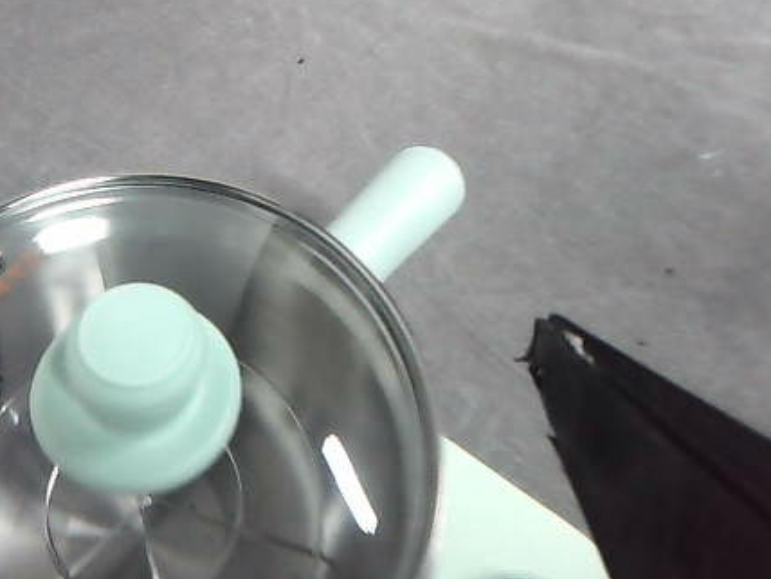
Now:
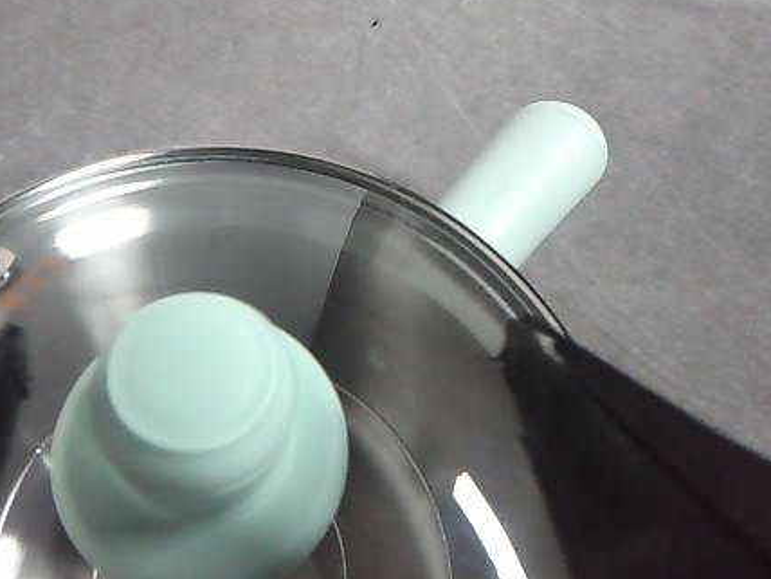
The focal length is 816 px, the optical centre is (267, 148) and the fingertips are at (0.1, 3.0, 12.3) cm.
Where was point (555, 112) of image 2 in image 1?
[427, 157]
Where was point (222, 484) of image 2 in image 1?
[151, 408]
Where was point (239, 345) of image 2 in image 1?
[167, 318]
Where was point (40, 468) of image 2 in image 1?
[7, 420]
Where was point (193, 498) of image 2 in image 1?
[130, 418]
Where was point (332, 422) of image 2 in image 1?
[230, 377]
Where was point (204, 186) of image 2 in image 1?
[147, 205]
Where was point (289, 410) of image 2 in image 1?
[200, 364]
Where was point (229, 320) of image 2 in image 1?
[161, 301]
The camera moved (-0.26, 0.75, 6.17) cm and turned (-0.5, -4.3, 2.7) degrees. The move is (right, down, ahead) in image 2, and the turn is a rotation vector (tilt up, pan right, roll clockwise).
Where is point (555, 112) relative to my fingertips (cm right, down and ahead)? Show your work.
Same point in image 1: (427, 157)
Lens distortion: small
With the camera's turn undone = (427, 157) rotated by (0.5, 4.3, -2.7) degrees = (492, 141)
Disparity in x = 492 − 555 = -63 px
Pixels from centre = 492 − 267 = 225 px
Depth = (focal length × move right − pixels from centre × move ahead) ÷ disparity = (816 × (-0.26) − 225 × 6.17) ÷ (-63) = (-212.16 − 1388.25) ÷ (-63) = -1600.41 ÷ (-63) = 25.4 cm
Right of the camera = (x − centre x) × depth ÷ focal length = (555 − 267) × 25.4 ÷ 816 = 9.0 cm
Down from the camera = (y − centre y) × depth ÷ focal length = (112 − 148) × 25.4 ÷ 816 = -1.1 cm
From the fingertips = (right, down, depth) − fingertips = (9.0, -1.1, 25.4) − (0.1, 3.0, 12.3) = (8.9, -4.1, 13.1) cm
Would the fingertips close on that exact spot? no
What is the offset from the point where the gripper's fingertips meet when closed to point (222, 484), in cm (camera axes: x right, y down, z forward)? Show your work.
Same point in image 1: (151, 408)
Lens distortion: small
With the camera's turn undone = (151, 408) rotated by (0.5, 4.3, -2.7) degrees = (225, 402)
Disparity in y = 402 − 484 = -82 px
Pixels from centre = 402 − 148 = 254 px
Depth = (focal length × move down − pixels from centre × move ahead) ÷ disparity = (816 × 0.75 − 254 × 6.17) ÷ (-82) = (612 − 1567.18) ÷ (-82) = -955.18 ÷ (-82) = 11.6 cm
Right of the camera = (x − centre x) × depth ÷ focal length = (222 − 267) × 11.6 ÷ 816 = -0.6 cm
Down from the camera = (y − centre y) × depth ÷ focal length = (484 − 148) × 11.6 ÷ 816 = 4.8 cm
From the fingertips = (right, down, depth) − fingertips = (-0.6, 4.8, 11.6) − (0.1, 3.0, 12.3) = (-0.7, 1.8, -0.7) cm
Would the fingertips close on that exact spot? maybe
